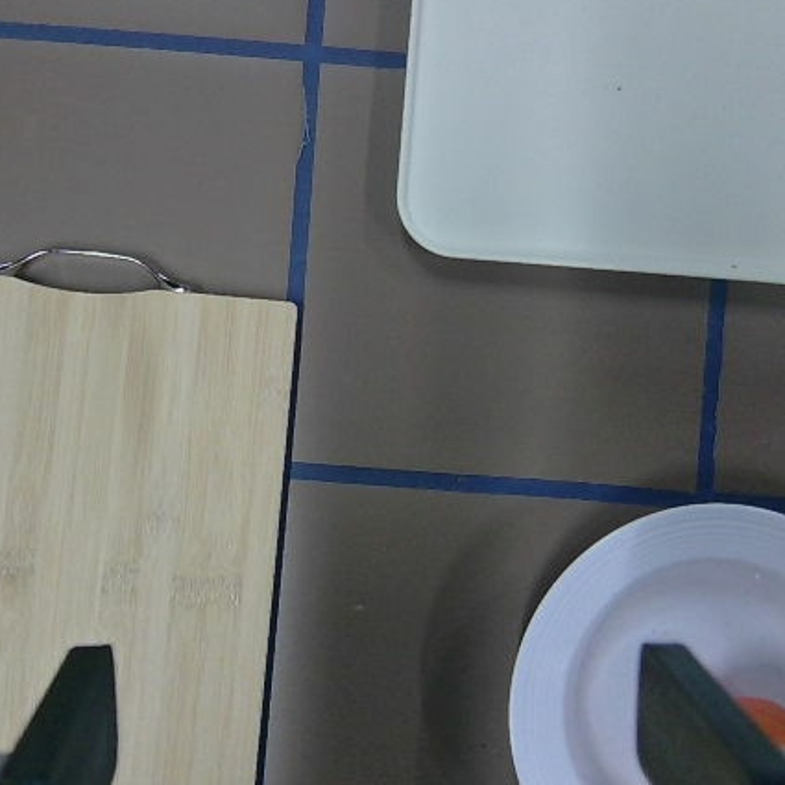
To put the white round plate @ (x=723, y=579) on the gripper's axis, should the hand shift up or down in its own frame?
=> down
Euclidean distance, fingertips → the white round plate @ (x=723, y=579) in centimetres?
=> 38
